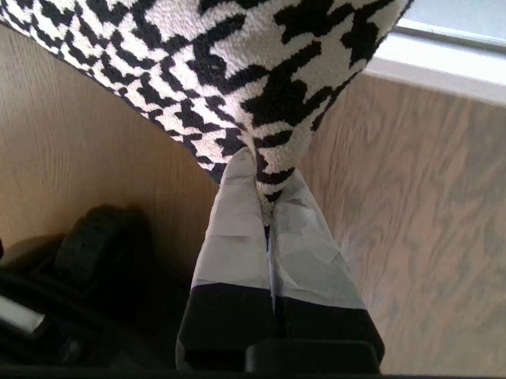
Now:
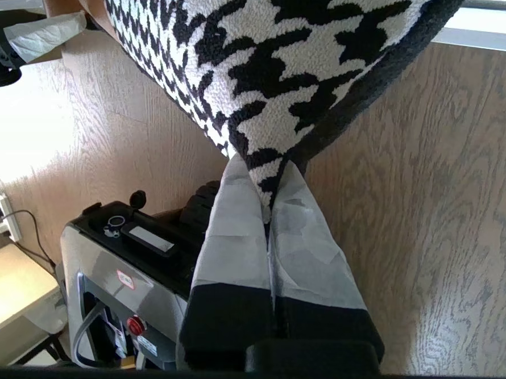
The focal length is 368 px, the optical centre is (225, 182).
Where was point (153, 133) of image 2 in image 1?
[12, 142]
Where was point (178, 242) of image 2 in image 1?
[51, 310]
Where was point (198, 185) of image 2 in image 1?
[79, 203]
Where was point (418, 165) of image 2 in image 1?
[328, 190]
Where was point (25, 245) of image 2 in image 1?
out of view
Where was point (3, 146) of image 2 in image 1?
out of view
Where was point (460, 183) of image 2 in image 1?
[372, 209]
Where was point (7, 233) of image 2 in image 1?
out of view
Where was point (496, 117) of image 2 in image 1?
[410, 144]
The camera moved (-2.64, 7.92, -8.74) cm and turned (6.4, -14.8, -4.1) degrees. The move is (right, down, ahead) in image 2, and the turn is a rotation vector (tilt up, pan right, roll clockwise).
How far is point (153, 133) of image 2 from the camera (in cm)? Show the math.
In image 1: (12, 142)
Lens distortion: small
Without the rotation = (12, 142) rotated by (-6.4, 14.8, 4.1) degrees = (127, 175)
Parallax in y = 175 − 133 = 42 px
Pixels from centre = 175 − 182 = -7 px
Depth = (focal length × move down − pixels from centre × move ahead) ÷ parallax = (368 × 7.92 − (-7) × (-8.74)) ÷ 42 = (2914.56 − 61.18) ÷ 42 = 2853.38 ÷ 42 = 67.9 cm
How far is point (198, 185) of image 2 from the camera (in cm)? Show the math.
In image 1: (79, 203)
Lens distortion: small
Without the rotation = (79, 203) rotated by (-6.4, 14.8, 4.1) degrees = (177, 235)
Parallax in y = 235 − 185 = 50 px
Pixels from centre = 235 − 182 = 53 px
Depth = (focal length × move down − pixels from centre × move ahead) ÷ parallax = (368 × 7.92 − 53 × (-8.74)) ÷ 50 = (2914.56 − (-463.22)) ÷ 50 = 3377.78 ÷ 50 = 67.6 cm
